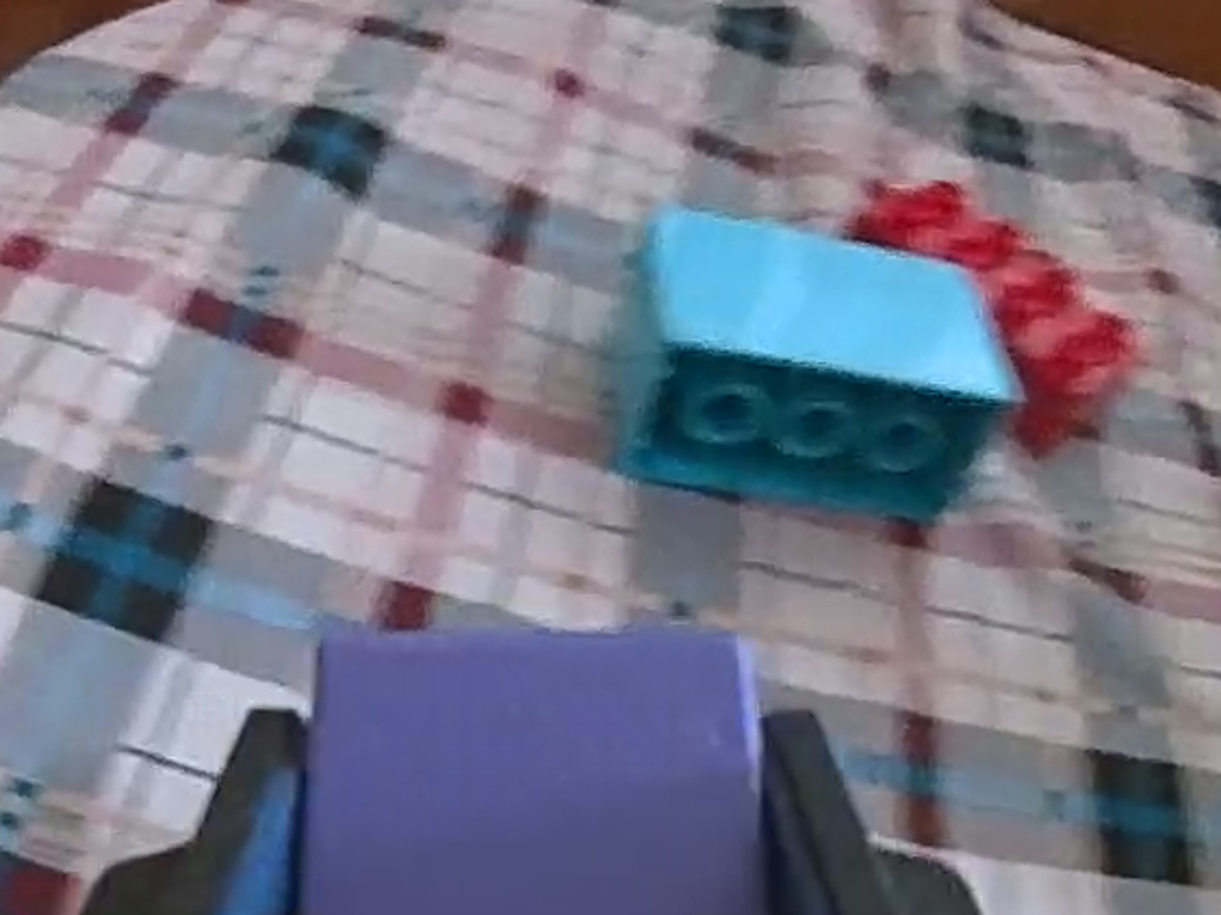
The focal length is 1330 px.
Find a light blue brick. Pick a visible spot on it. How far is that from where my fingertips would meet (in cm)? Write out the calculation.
Where the fingertips would meet: at (526, 761), depth ≈ 13.1 cm
Light blue brick: at (788, 365), depth ≈ 21.0 cm
Forward = object depth - fingertip depth = 21.0 - 13.1 = 7.9 cm
Right of the fingertips ≈ 4.2 cm
Down from the fingertips ≈ -4.3 cm
Total distance = sqrt(forward^2 + right^2 + down^2) = sqrt(7.9^2 + 4.2^2 + (-4.3)^2) = 9.9 cm
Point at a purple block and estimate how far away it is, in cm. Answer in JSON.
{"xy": [536, 894], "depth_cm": 10.1}
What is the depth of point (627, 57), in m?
0.320
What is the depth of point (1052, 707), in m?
0.207
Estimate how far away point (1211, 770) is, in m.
0.203
